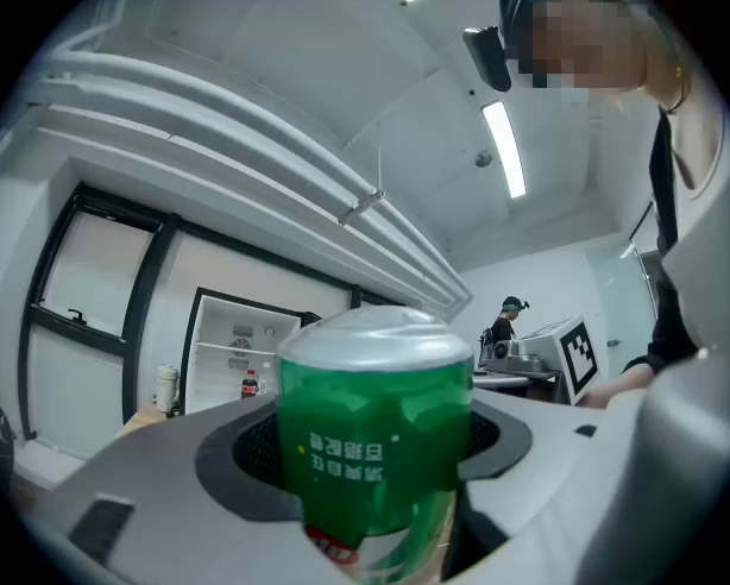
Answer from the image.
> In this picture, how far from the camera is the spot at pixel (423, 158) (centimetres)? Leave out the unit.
186.4
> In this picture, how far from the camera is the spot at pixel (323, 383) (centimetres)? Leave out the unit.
6.1
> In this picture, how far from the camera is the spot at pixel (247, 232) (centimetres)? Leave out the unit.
107.0
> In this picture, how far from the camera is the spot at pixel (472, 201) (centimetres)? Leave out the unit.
239.4
